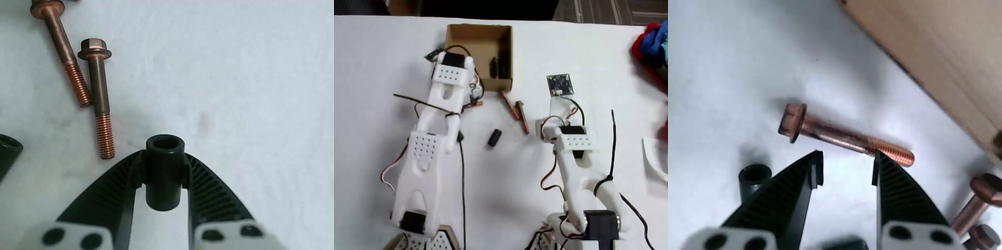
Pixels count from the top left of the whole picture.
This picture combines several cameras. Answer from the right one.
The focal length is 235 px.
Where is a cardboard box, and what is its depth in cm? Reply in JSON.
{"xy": [939, 62], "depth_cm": 11.0}
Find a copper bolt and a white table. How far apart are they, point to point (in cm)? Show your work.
Copper bolt: at (845, 136), depth ≈ 12.5 cm
White table: at (726, 57), depth ≈ 11.4 cm
Difference across the image ≈ 7.0 cm
Depth difference = 12.5 - 11.4 = 1.1 cm
Straight-line distance = √(difference across the image² + depth difference²) = √(7.0² + 1.1²) = 7.1 cm
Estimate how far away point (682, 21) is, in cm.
10.8
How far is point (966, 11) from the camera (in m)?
0.10
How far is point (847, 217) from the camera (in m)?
0.16
